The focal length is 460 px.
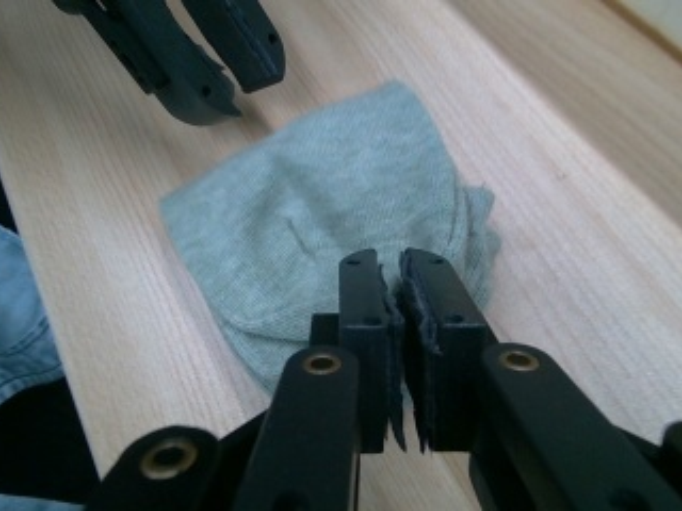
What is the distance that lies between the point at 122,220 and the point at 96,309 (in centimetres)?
3.1

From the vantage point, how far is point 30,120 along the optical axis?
0.181 meters

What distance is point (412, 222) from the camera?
10.3cm

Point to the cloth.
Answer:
(327, 224)

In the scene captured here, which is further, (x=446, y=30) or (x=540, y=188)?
(x=446, y=30)

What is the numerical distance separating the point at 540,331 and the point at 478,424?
0.222ft

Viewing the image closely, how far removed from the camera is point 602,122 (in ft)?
0.487

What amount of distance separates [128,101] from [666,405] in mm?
201

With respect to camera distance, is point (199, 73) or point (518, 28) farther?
point (518, 28)

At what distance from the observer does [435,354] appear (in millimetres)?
69

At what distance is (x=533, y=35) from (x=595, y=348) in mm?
112

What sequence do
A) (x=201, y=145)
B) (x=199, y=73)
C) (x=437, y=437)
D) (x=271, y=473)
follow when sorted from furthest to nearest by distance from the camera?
(x=201, y=145) → (x=199, y=73) → (x=437, y=437) → (x=271, y=473)

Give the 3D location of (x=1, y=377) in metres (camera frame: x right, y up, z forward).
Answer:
(-0.173, -0.062, 0.238)

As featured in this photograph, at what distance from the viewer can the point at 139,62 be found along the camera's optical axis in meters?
0.130

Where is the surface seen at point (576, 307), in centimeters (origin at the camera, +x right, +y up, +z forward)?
(6.6, -1.5, 12.8)

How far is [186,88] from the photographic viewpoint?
130 mm

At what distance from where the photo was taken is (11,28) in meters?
0.202

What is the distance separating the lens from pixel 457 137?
0.502 feet
